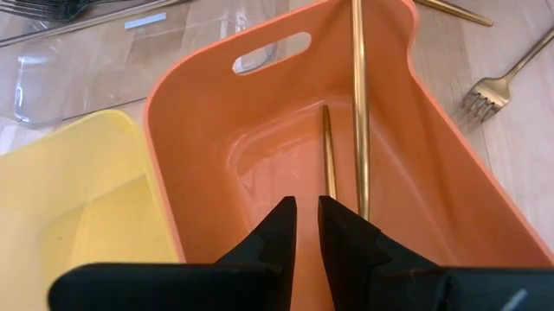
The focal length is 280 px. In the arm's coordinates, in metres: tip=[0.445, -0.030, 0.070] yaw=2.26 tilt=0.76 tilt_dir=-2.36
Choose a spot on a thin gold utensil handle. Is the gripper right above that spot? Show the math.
Thin gold utensil handle: at (360, 103)
Going straight down, the gripper lands at: (306, 234)
Gap right in the image ≈ 0.029 m
Gap up in the image ≈ 0.053 m
Image right, in the arm's axes = (cos(yaw), sin(yaw)) = (cos(2.26), sin(2.26)) = (-0.636, 0.772)
Image up, in the arm's axes = (-sin(yaw), cos(yaw)) = (-0.772, -0.636)
Move = gap right × image right + gap up × image up = 0.029 × (-0.636, 0.772) + 0.053 × (-0.772, -0.636) = (-0.059, -0.011) m
Target = tip + move = (0.445, -0.030) + (-0.059, -0.011) = (0.386, -0.041) m
Distance to move = √((-0.059)² + (-0.011)²) = 0.060 m
Lined up (within 0.02 m)? 0.060 ≥ 0.02, so no
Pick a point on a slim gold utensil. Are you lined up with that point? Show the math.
Slim gold utensil: at (487, 98)
Going straight down, the gripper lands at: (306, 234)
Gap right in the image ≈ 0.130 m
Gap up in the image ≈ 0.089 m
Image right, in the arm's axes = (cos(yaw), sin(yaw)) = (cos(2.26), sin(2.26)) = (-0.636, 0.772)
Image up, in the arm's axes = (-sin(yaw), cos(yaw)) = (-0.772, -0.636)
Move = gap right × image right + gap up × image up = 0.130 × (-0.636, 0.772) + 0.089 × (-0.772, -0.636) = (-0.151, 0.044) m
Target = tip + move = (0.445, -0.030) + (-0.151, 0.044) = (0.294, 0.014) m
Distance to move = √((-0.151)² + 0.044²) = 0.157 m
Lined up (within 0.02 m)? 0.157 ≥ 0.02, so no
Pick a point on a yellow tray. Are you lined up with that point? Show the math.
Yellow tray: at (81, 212)
Going straight down, the gripper lands at: (306, 234)
Gap right in the image ≈ -0.158 m
Gap up in the image ≈ 0.017 m
Image right, in the arm's axes = (cos(yaw), sin(yaw)) = (cos(2.26), sin(2.26)) = (-0.636, 0.772)
Image up, in the arm's axes = (-sin(yaw), cos(yaw)) = (-0.772, -0.636)
Move = gap right × image right + gap up × image up = -0.158 × (-0.636, 0.772) + 0.017 × (-0.772, -0.636) = (0.087, -0.133) m
Target = tip + move = (0.445, -0.030) + (0.087, -0.133) = (0.532, -0.163) m
Distance to move = √(0.087² + (-0.133)²) = 0.159 m
Lined up (within 0.02 m)? 0.159 ≥ 0.02, so no
